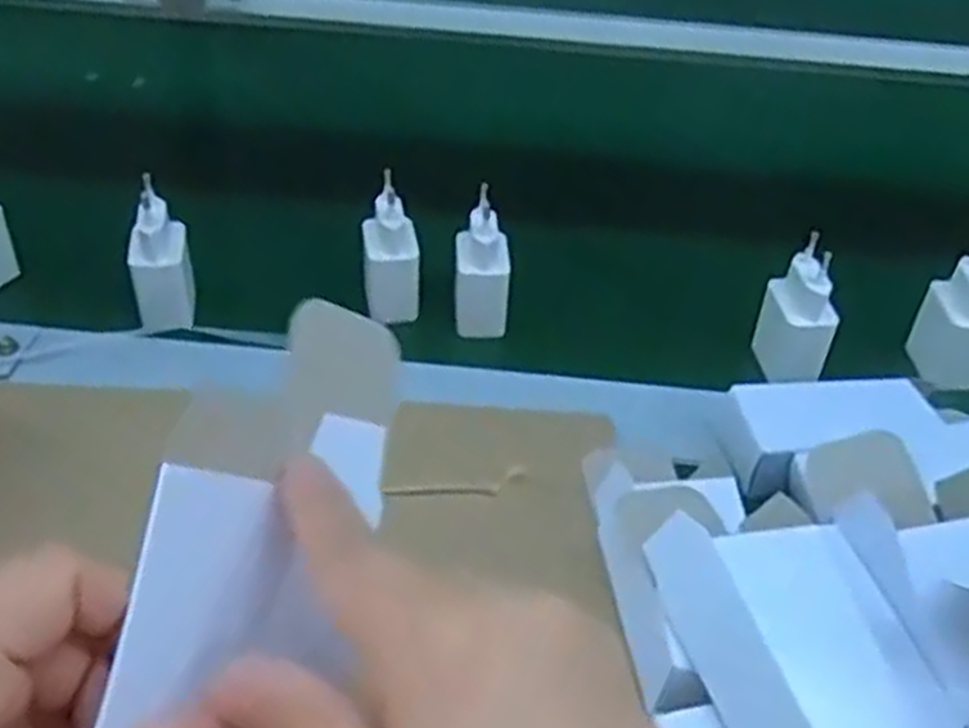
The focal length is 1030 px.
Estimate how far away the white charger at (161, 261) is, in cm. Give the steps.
Edge pixels: (145, 172), (169, 330)
Actual size ≈ 8.5 cm
Apparent size = √((169 - 145)² + (330 - 172)²) = 160 px
Distance from the camera = focal length × actual size / apparent size = 1030 × 8.5 / 160 = 54.7 cm
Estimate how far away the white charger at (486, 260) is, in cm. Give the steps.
Edge pixels: (482, 182), (482, 339)
Actual size ≈ 8.4 cm
Apparent size = 339 - 182 = 157 px
Distance from the camera = focal length × actual size / apparent size = 1030 × 8.4 / 157 = 55.1 cm
